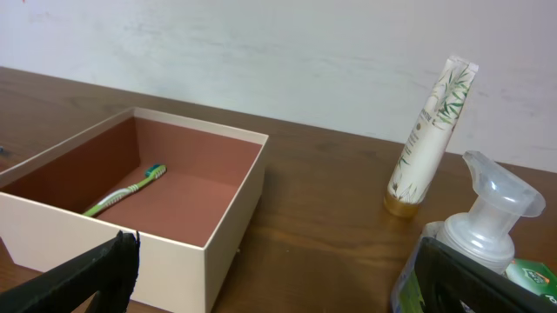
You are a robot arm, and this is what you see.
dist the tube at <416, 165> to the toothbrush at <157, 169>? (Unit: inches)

around 13.3 in

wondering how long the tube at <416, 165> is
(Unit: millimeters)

around 204 mm

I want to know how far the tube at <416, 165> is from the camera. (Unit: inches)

around 13.4 in

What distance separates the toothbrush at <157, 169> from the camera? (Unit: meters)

around 0.392 m

